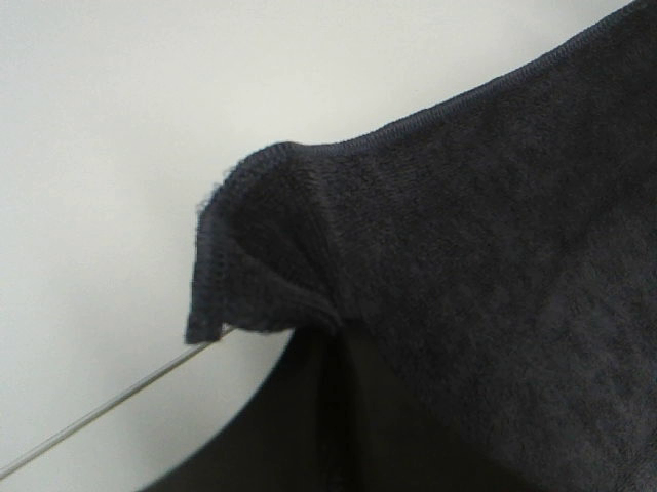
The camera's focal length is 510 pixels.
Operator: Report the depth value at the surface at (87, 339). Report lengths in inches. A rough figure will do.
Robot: 10
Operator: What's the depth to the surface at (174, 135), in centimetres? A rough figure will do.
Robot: 32
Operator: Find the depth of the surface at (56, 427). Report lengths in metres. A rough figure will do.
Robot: 0.23
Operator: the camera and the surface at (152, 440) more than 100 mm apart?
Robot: Yes
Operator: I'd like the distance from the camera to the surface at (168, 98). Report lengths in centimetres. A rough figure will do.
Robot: 33
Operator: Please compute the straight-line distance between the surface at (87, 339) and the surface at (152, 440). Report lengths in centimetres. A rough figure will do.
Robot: 6
